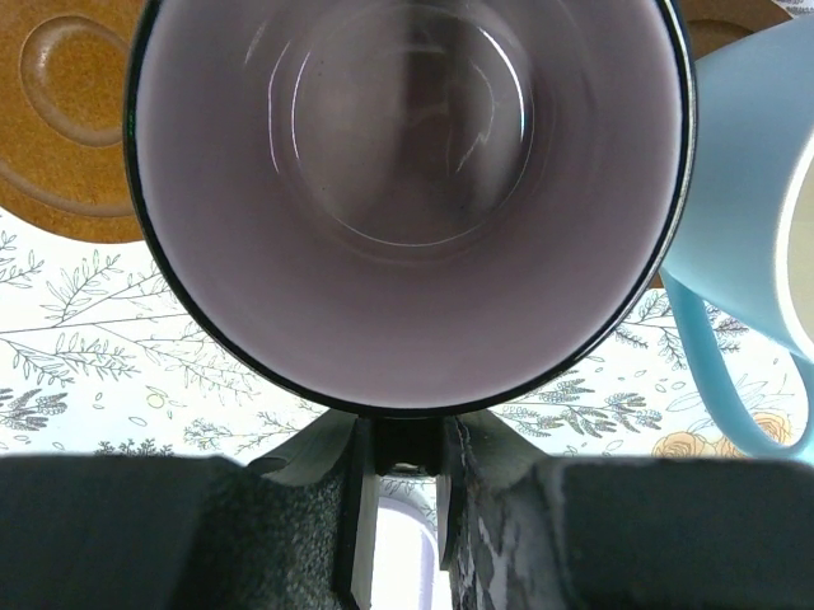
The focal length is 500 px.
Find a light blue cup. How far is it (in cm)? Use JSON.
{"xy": [742, 250], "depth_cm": 10.6}
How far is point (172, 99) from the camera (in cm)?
7.8
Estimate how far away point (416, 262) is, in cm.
14.2
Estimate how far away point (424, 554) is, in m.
0.26
